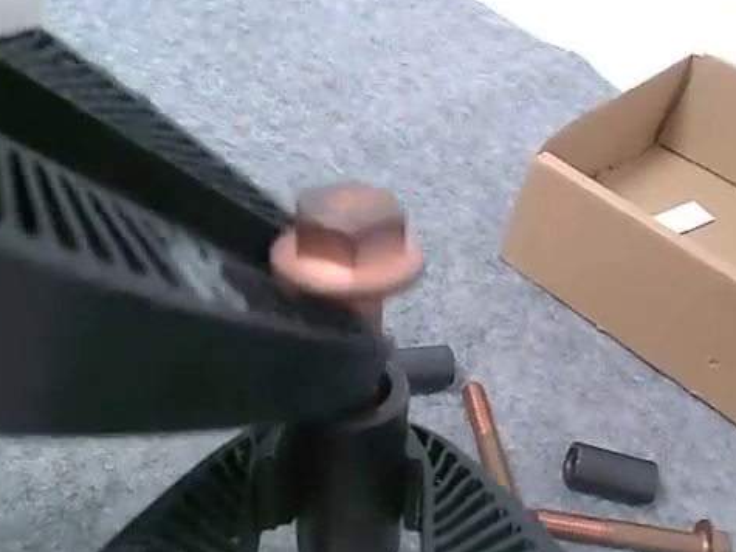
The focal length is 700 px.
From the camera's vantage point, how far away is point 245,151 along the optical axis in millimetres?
406

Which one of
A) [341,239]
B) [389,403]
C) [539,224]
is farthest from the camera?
[539,224]

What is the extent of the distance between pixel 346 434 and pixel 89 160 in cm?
5.5

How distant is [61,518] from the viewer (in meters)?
0.246

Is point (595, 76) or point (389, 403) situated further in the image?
point (595, 76)

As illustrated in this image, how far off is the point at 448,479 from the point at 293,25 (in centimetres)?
46.1

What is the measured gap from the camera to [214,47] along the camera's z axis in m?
0.479

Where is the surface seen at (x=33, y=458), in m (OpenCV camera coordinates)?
(-0.124, 0.067, 0.260)

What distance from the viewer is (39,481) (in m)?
0.254

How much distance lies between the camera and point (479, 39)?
539mm

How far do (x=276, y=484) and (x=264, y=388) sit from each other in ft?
0.139

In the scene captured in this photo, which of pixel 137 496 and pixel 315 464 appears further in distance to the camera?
pixel 137 496

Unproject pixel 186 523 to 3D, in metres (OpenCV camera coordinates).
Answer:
(-0.025, 0.034, 0.096)

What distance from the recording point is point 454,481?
0.111 meters

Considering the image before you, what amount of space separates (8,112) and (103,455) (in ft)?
0.654

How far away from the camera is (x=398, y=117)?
1.480 feet

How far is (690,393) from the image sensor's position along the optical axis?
1.062 ft
